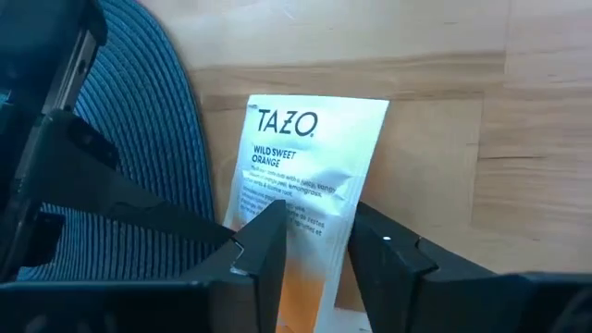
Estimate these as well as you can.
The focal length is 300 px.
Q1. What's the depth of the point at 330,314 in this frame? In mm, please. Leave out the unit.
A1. 103

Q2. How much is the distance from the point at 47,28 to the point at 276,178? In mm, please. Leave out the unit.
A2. 87

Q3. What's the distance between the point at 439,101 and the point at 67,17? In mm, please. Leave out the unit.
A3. 123

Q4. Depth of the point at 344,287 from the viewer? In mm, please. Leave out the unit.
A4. 103

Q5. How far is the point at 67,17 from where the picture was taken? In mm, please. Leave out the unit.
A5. 96

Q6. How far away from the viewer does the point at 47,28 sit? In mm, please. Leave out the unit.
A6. 94

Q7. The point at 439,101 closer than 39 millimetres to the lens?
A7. No.

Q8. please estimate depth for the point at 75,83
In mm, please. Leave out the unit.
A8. 107

